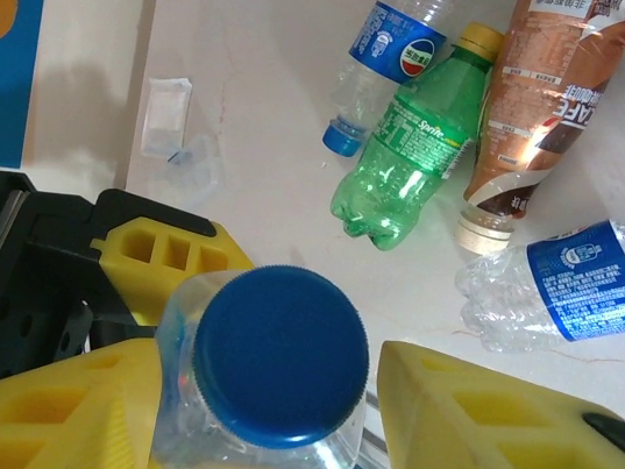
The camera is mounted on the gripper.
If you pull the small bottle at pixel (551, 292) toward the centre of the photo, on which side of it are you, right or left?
Left.

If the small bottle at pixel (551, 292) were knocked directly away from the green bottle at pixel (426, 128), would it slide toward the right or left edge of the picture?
Right.

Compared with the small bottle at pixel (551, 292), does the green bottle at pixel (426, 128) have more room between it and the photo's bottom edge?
Yes.

